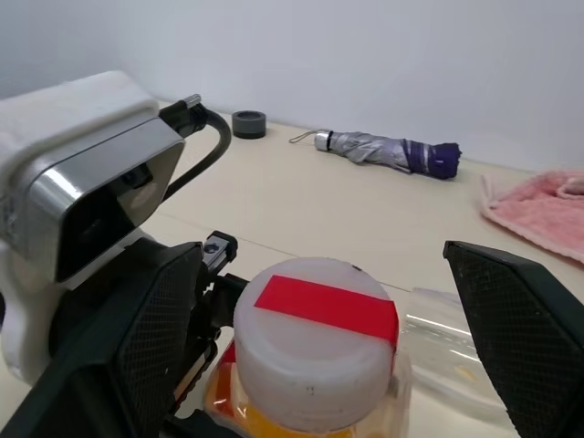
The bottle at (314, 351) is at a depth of 9 cm.
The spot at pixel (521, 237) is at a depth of 44 cm.
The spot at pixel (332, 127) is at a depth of 69 cm.
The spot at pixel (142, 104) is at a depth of 10 cm.
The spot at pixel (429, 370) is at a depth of 27 cm.
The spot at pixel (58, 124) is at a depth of 8 cm.
